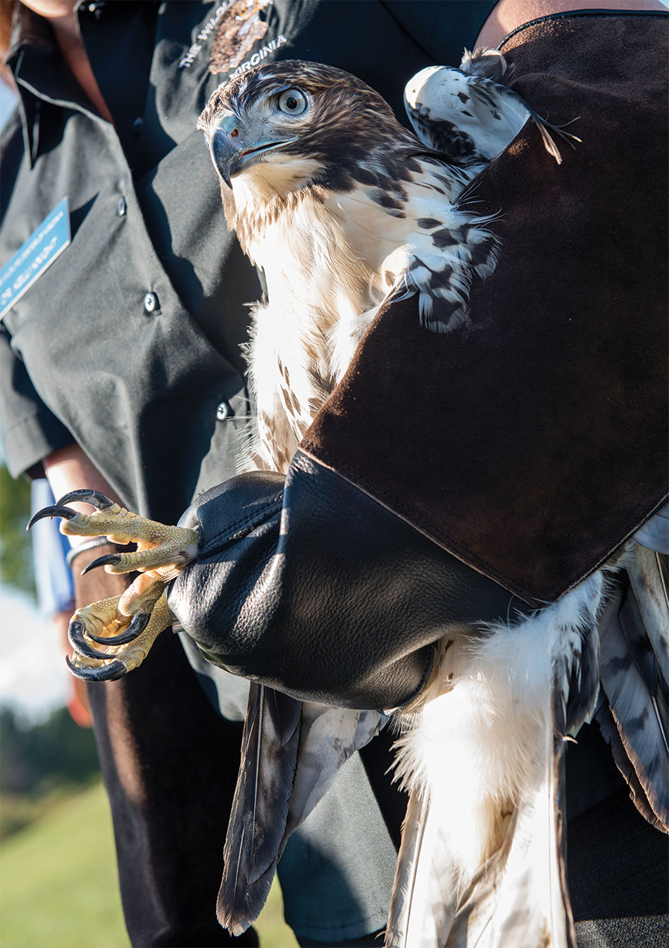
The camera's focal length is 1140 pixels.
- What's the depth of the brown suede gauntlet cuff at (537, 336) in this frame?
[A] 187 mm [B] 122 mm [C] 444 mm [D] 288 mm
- C
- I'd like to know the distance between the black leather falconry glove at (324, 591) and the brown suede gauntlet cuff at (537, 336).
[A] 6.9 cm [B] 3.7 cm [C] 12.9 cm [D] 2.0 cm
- C
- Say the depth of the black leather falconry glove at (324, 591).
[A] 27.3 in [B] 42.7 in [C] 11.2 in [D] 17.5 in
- D
